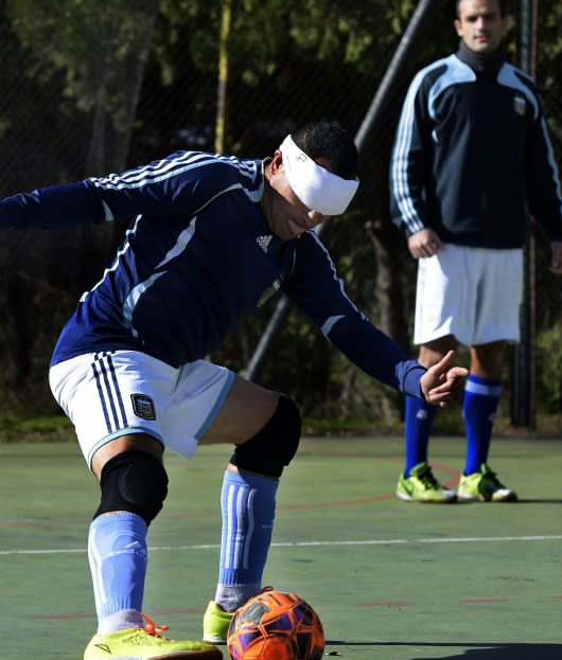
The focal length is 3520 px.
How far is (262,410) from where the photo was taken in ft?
31.1

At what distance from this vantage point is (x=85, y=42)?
73.4 ft

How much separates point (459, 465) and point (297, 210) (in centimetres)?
1056

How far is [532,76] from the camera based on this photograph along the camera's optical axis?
22909 mm

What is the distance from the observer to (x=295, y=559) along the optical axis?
40.3ft

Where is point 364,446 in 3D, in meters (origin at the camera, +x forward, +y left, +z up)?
(21.83, -0.52, -0.72)

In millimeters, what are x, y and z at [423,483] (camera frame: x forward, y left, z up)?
(15843, -642, -692)

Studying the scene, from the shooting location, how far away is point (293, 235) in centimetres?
930

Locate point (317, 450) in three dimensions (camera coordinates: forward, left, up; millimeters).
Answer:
(21255, -221, -730)

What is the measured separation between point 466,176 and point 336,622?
6489 mm

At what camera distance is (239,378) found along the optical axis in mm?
9594

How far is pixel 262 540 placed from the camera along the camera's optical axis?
31.4 ft

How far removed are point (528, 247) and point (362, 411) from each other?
77.9 inches

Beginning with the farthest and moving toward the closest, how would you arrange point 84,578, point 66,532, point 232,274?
point 66,532, point 84,578, point 232,274

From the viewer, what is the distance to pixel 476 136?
16.1 metres

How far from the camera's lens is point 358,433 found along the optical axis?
2340 cm

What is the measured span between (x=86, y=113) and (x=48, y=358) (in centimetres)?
171

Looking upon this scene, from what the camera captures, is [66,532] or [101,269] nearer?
[66,532]

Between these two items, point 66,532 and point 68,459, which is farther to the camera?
point 68,459

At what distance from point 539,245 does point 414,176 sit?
934cm

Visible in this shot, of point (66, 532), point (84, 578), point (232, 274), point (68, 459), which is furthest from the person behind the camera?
point (68, 459)

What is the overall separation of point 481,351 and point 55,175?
6.35 meters
